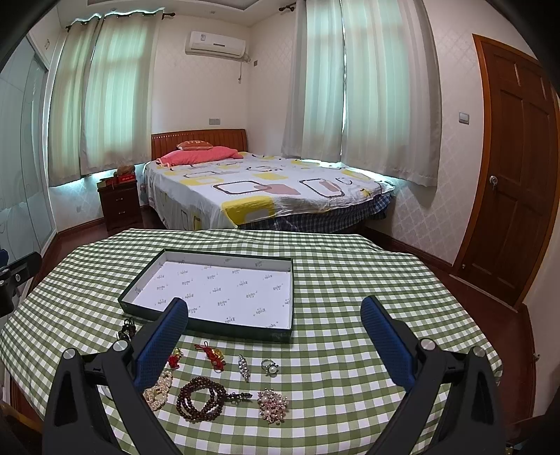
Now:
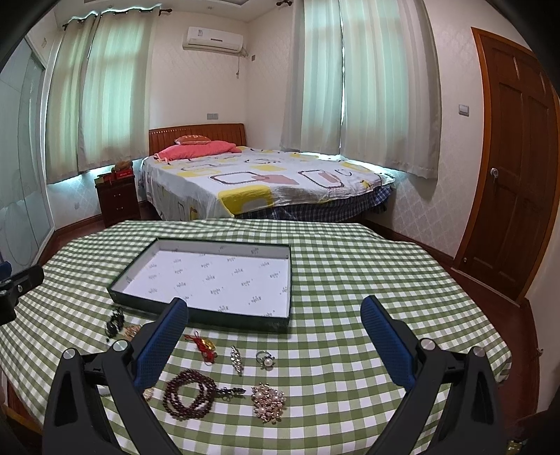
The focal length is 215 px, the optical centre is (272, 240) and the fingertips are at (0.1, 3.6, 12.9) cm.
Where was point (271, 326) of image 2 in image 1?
[275, 337]
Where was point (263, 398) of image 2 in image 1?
[268, 402]
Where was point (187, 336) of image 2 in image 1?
[196, 345]
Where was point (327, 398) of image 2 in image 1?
[325, 402]
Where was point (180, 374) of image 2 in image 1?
[191, 381]
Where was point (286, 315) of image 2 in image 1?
[288, 326]
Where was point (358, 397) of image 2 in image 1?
[353, 401]
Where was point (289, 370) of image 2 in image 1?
[292, 377]
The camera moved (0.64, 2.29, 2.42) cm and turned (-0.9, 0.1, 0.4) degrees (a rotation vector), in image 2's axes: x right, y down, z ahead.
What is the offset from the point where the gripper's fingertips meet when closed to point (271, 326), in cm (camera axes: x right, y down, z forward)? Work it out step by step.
Same point in image 1: (275, 337)
Lens distortion: small
Corrected for the turn = (275, 337) rotated by (0.9, -0.1, -0.4) degrees = (275, 333)
Parallax in y = 333 - 326 = 7 px, too small to triangulate
Estimated depth ≈ 29.2 cm
Right of the camera ≈ -0.2 cm
Down from the camera ≈ 12.3 cm
Offset = (right, down, depth) - fingertips = (-0.2, 12.3, 29.2) - (0.1, 3.6, 12.9) = (-0.3, 8.7, 16.3) cm
Between the fingers? no
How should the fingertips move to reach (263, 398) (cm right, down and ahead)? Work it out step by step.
Same point in image 1: (268, 402)
Lens distortion: too large to triangulate
Estimated depth ≈ 19.5 cm
Right of the camera ≈ -1.0 cm
Down from the camera ≈ 17.9 cm
Offset = (right, down, depth) - fingertips = (-1.0, 17.9, 19.5) - (0.1, 3.6, 12.9) = (-1.1, 14.3, 6.6) cm
Between the fingers? no
